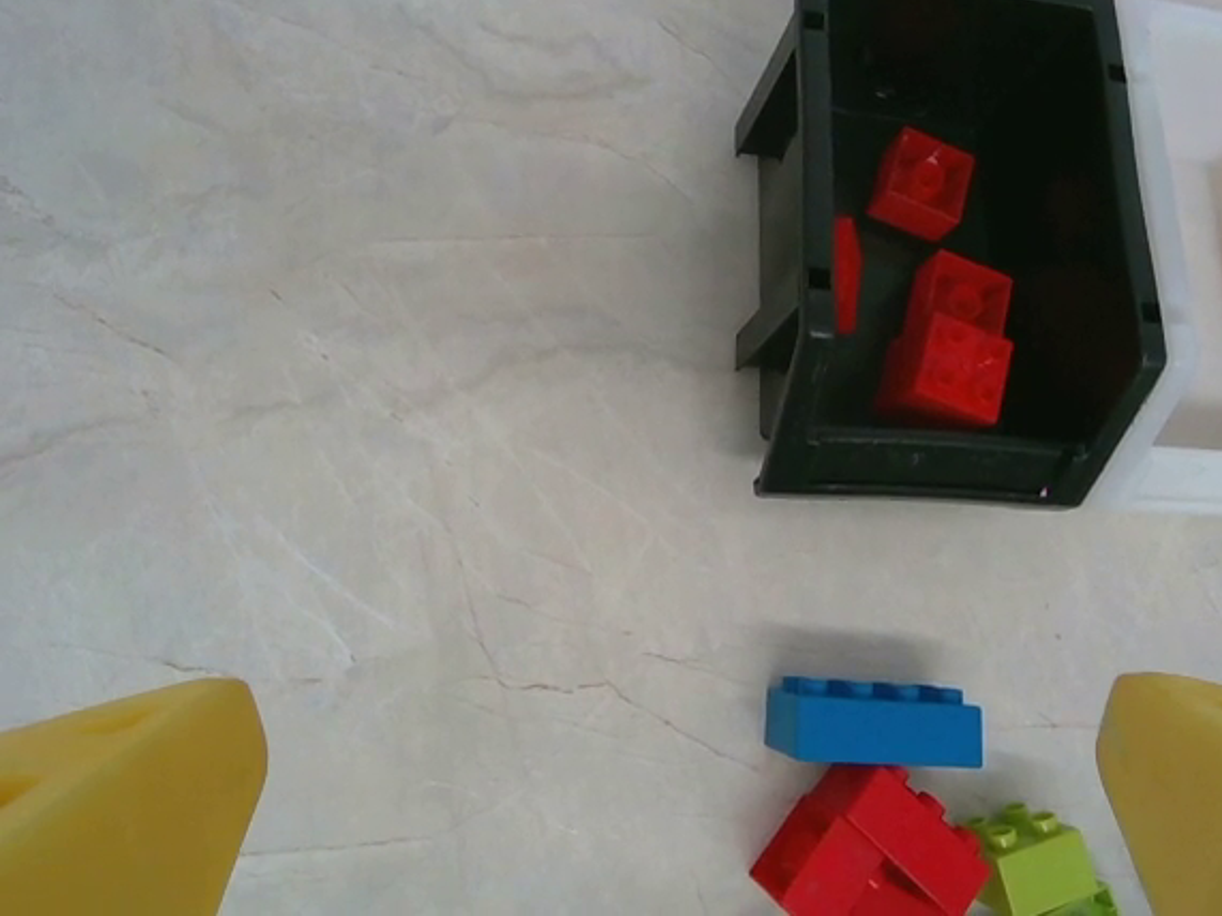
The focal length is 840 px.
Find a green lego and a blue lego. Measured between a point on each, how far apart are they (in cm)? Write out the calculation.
Green lego: pixel (1039, 865), depth ≈ 26.3 cm
Blue lego: pixel (876, 722), depth ≈ 26.4 cm
Difference in the image plane ≈ 6.9 cm
Depth difference = 26.4 - 26.3 = 0.1 cm
Straight-line distance = √(difference in the image plane² + depth difference²) = √(6.9² + 0.1²) = 6.9 cm
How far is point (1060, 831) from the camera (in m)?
0.269
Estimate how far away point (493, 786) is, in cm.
26.5
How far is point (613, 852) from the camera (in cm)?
26.7
